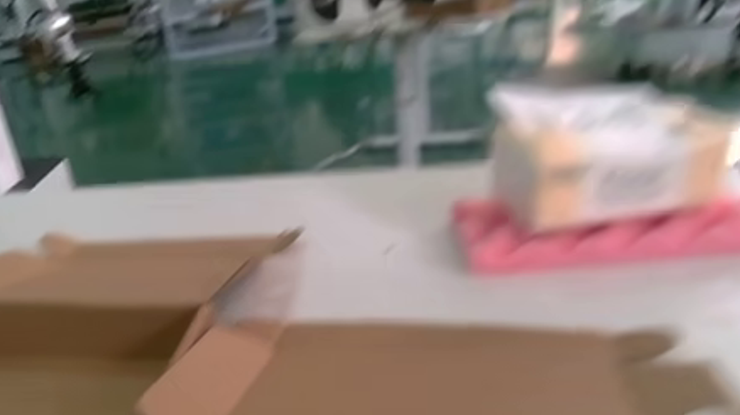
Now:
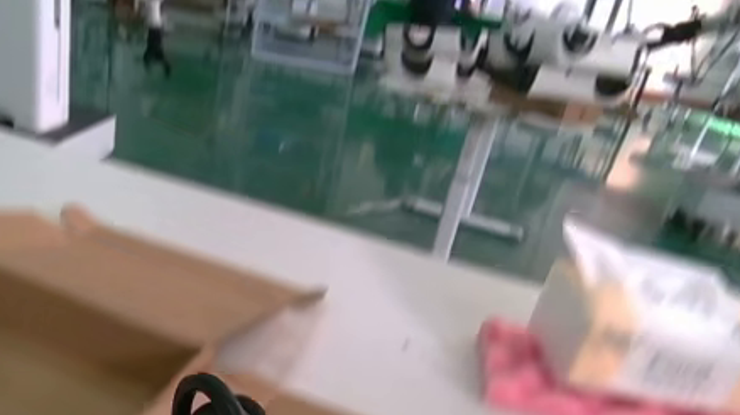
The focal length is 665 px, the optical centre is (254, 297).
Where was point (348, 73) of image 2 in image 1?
[270, 43]
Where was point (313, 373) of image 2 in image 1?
[309, 301]
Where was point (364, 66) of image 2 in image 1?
[284, 32]
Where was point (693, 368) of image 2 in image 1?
[642, 177]
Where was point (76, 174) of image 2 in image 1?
[45, 210]
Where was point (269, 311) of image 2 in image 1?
[252, 260]
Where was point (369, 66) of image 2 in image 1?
[288, 30]
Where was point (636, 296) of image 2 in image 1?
[570, 131]
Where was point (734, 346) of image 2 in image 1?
[670, 145]
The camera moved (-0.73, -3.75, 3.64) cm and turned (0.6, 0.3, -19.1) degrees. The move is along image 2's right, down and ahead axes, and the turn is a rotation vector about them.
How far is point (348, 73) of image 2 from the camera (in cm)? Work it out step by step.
Same point in image 1: (270, 43)
Lens distortion: small
With the camera's turn undone = (270, 43) rotated by (-0.6, -0.3, 19.1) degrees = (347, 69)
Parallax in y = 69 - 73 = -4 px, too small to triangulate
Depth ≈ 576.5 cm
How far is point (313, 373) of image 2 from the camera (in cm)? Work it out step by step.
Same point in image 1: (309, 301)
Lens distortion: small
With the camera's turn undone = (309, 301) rotated by (-0.6, -0.3, 19.1) degrees = (300, 325)
Parallax in y = 325 - 373 = -48 px
Pixels from centre = 325 - 297 = 28 px
Depth = (focal length * move down - pixels from centre * move ahead) / parallax = (665 * (-3.75) - 28 * 3.64) / (-48) = (-2493.75 - 101.92) / (-48) = -2595.67 / (-48) = 54.1 cm
